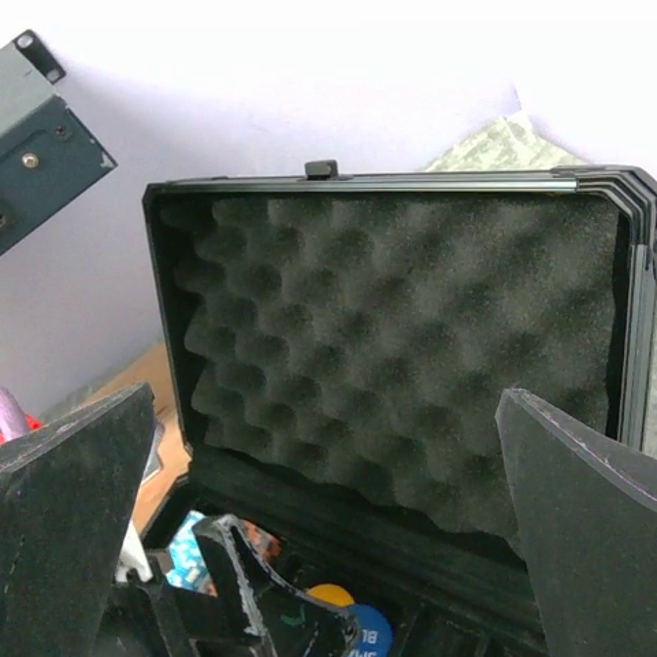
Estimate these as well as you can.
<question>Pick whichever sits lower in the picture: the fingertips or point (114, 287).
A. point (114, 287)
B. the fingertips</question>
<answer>B.</answer>
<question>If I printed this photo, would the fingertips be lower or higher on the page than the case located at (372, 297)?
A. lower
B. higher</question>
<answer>A.</answer>
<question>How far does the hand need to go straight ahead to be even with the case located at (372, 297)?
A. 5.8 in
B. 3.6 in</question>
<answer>A.</answer>
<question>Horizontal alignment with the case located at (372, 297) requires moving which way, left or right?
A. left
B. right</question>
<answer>B.</answer>
